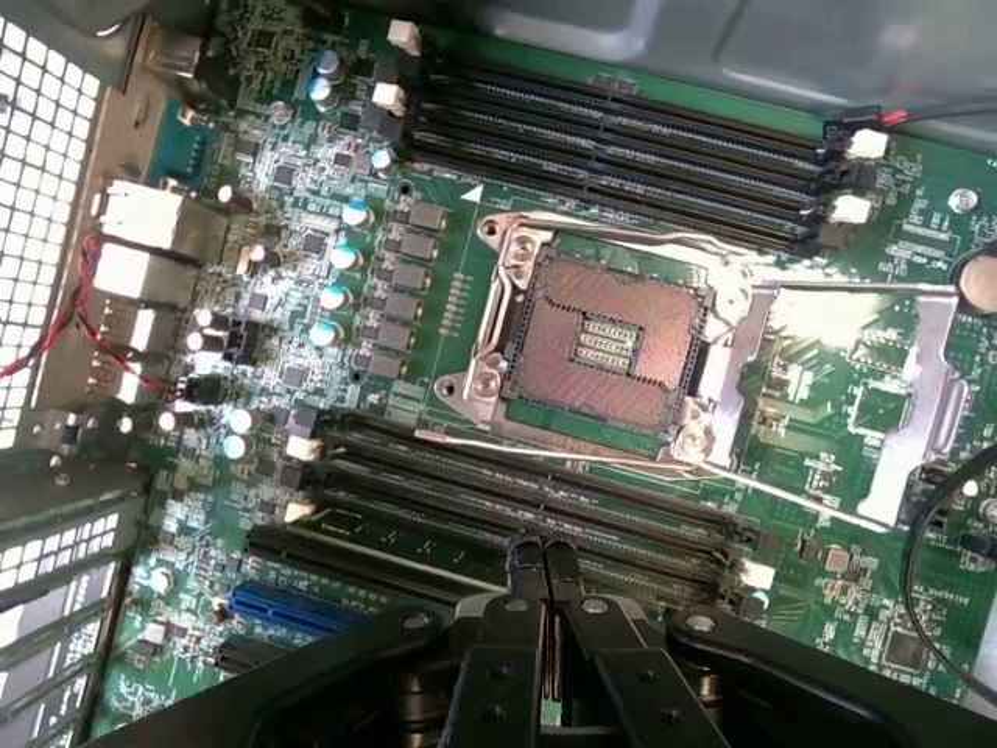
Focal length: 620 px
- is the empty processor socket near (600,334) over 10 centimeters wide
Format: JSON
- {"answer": false}
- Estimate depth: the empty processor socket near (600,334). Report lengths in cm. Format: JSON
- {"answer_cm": 21}
